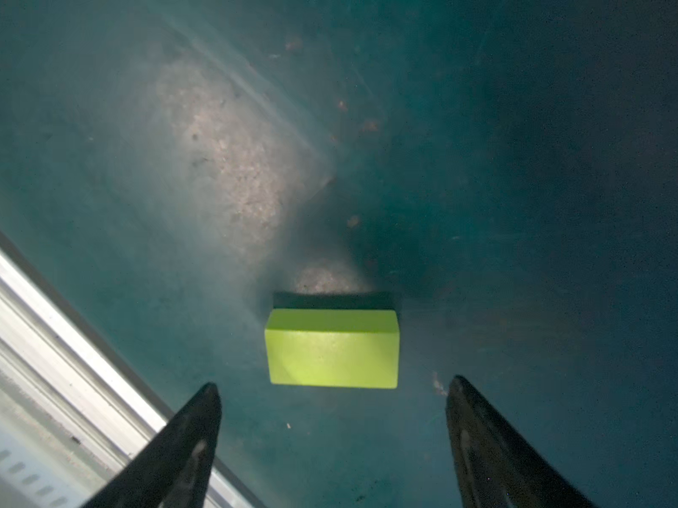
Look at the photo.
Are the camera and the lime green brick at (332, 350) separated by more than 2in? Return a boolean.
True
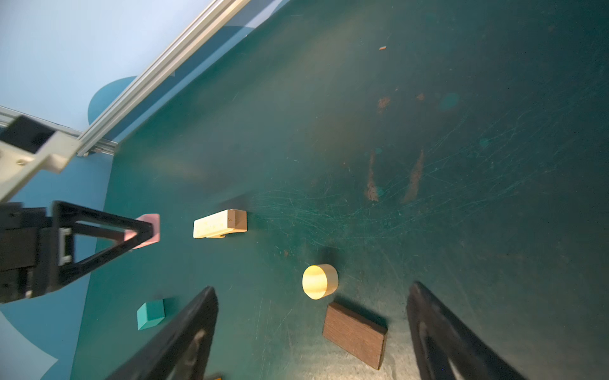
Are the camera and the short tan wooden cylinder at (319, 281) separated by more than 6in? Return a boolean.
True
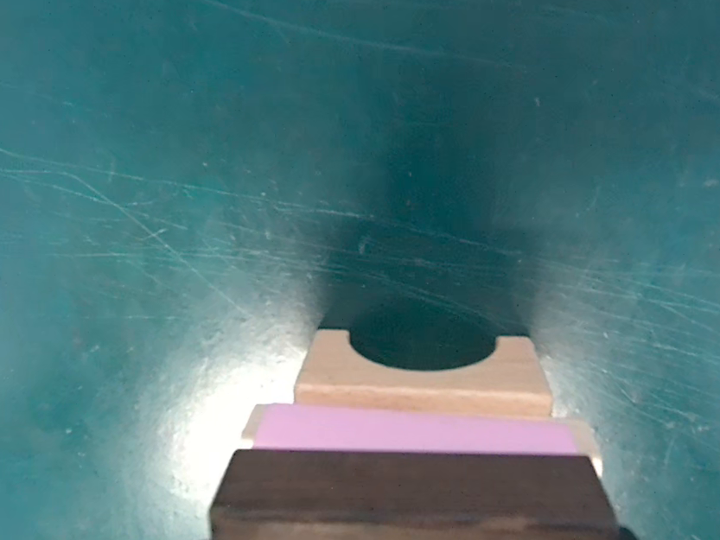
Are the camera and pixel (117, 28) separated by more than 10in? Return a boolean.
False
